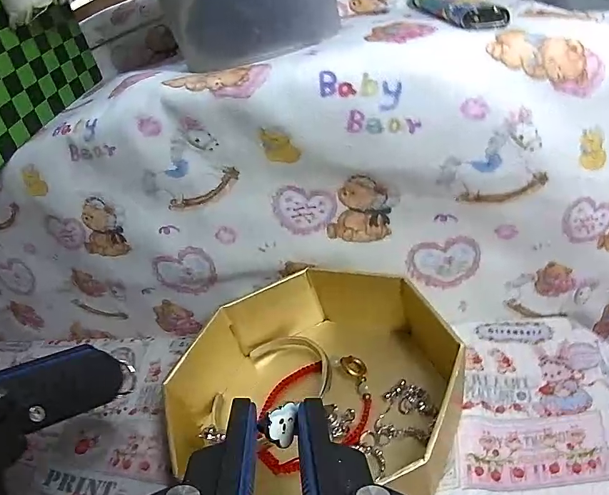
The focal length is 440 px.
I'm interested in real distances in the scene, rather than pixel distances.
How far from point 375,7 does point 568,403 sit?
9.10 inches

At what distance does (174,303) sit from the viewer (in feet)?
0.810

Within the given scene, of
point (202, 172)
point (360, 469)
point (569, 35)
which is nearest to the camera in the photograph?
point (360, 469)

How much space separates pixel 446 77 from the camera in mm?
148

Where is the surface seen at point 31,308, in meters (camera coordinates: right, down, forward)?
(-0.197, 0.039, 0.271)

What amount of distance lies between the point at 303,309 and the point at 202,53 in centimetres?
13.9

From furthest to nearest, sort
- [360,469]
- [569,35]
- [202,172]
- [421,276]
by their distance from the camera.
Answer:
1. [421,276]
2. [202,172]
3. [569,35]
4. [360,469]

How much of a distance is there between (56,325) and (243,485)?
10.33 inches

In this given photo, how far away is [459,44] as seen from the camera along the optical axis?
0.146 meters

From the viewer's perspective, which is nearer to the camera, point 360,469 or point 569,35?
point 360,469

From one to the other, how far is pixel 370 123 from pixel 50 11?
22.2 cm

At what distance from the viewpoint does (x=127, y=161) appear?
191mm

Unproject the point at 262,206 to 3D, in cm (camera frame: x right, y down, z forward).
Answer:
(-1.9, -1.9, 20.2)

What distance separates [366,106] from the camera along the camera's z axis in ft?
0.520

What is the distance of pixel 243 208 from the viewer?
0.669ft

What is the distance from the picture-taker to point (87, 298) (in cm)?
25.7

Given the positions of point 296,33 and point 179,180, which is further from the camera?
point 179,180

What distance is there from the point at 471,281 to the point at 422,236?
0.124 ft

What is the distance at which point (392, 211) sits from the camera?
0.195m

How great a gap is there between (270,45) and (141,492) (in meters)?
0.213

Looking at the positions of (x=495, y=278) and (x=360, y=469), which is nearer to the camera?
(x=360, y=469)

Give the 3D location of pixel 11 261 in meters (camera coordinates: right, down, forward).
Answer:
(-0.193, 0.004, 0.244)

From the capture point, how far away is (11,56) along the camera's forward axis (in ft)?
0.618
